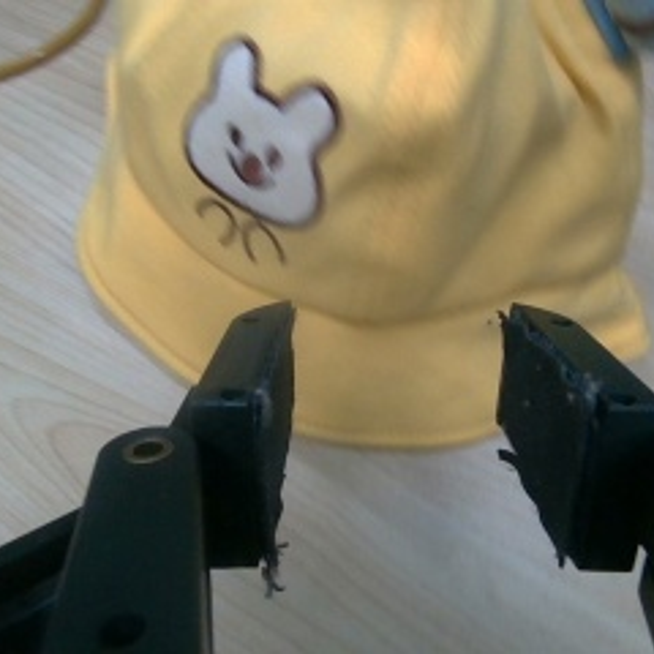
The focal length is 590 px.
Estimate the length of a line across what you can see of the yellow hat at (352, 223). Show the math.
Physical size: about 18.0 cm
Endpoints: (83, 223), (628, 223)
Size in pixels = 628 - 83 = 545 px
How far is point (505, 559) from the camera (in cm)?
18.3
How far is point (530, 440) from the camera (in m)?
0.092
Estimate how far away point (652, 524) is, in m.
0.073
